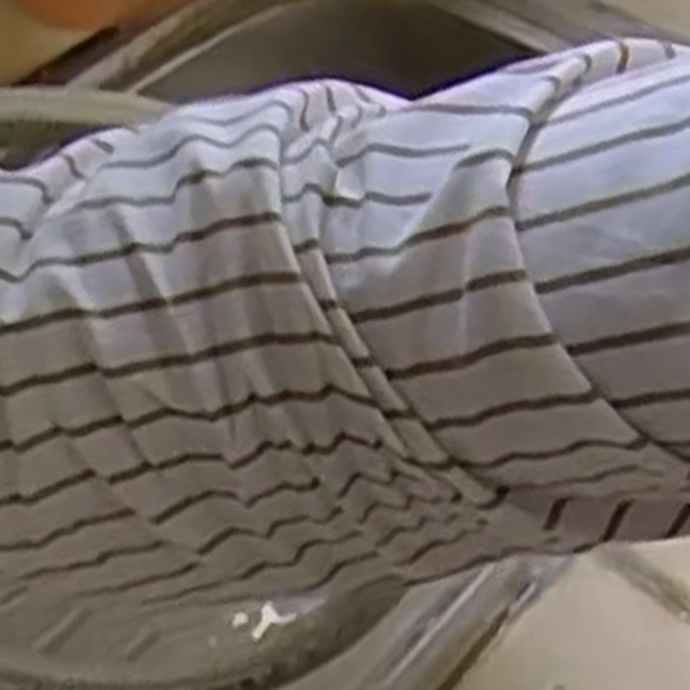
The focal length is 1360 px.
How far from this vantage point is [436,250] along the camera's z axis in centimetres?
24.4

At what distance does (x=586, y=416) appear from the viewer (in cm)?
24.0

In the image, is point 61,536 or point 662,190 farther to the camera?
point 61,536

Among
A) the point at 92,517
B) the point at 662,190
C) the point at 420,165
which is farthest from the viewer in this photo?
the point at 92,517

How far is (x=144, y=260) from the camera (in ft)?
0.885

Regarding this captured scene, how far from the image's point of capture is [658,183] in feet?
0.738

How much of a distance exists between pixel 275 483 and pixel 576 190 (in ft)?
0.295

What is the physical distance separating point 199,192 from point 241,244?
1.5cm

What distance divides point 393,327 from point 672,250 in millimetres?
55

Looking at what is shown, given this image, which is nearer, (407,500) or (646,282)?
(646,282)

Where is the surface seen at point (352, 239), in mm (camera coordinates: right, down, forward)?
(1, -20, 258)

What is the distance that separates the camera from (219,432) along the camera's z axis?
27.3 centimetres

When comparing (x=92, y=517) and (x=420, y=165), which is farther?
(x=92, y=517)

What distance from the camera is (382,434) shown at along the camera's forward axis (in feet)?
0.854

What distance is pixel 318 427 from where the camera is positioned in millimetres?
269

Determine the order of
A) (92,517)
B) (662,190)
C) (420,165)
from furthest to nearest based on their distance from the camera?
1. (92,517)
2. (420,165)
3. (662,190)

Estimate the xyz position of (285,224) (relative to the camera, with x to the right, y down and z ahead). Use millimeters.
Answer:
(-11, -23, 260)

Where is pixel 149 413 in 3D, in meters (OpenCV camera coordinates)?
(-0.039, 0.013, 0.272)

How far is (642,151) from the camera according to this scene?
22.9 centimetres

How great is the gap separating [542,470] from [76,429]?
0.302 feet

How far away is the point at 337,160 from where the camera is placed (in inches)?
10.47

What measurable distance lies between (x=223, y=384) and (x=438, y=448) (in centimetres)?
4.4

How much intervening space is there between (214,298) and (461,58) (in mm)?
552
